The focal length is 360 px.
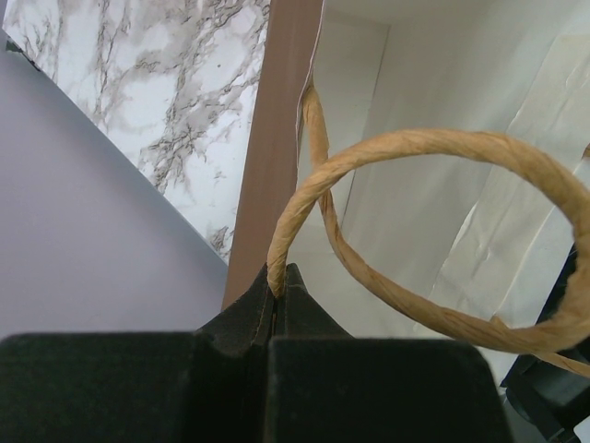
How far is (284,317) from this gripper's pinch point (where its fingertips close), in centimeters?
5.9

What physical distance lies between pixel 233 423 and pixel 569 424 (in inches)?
9.95

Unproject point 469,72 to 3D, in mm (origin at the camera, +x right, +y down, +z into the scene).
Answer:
(143, -127, 296)

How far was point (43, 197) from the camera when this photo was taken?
43.6 cm

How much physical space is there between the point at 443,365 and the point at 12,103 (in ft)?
2.178

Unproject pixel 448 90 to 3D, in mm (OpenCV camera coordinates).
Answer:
(130, -116, 309)

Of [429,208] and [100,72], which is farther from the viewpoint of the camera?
[100,72]

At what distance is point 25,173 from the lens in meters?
0.443

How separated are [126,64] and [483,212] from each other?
0.463 m

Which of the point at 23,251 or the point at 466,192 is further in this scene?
the point at 23,251

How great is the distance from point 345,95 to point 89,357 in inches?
14.08

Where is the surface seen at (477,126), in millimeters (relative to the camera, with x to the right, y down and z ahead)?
(151, -82, 299)

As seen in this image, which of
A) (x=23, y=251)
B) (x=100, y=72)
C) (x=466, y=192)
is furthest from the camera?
(x=100, y=72)

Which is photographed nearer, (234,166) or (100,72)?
(234,166)

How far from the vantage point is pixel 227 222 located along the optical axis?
1.544ft

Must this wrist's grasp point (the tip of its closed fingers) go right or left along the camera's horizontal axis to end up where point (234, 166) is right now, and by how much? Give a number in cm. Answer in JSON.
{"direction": "left", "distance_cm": 7.1}

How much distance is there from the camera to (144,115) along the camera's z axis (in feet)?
1.577

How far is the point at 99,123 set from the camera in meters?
0.517

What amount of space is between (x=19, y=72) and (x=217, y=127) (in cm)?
38.0

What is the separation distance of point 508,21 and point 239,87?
0.268 meters

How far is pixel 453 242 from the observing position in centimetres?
31.1

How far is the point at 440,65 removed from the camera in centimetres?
30.7

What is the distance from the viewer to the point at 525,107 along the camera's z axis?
27.6 centimetres

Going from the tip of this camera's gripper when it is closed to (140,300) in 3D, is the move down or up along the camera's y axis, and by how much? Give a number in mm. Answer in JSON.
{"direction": "down", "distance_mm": 68}

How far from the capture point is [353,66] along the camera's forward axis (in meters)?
0.343

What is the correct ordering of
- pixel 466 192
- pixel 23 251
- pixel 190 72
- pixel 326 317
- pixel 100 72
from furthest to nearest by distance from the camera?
pixel 100 72
pixel 190 72
pixel 23 251
pixel 466 192
pixel 326 317

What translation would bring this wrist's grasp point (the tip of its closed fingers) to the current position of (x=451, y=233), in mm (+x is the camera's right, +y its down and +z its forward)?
(139, -13, 160)
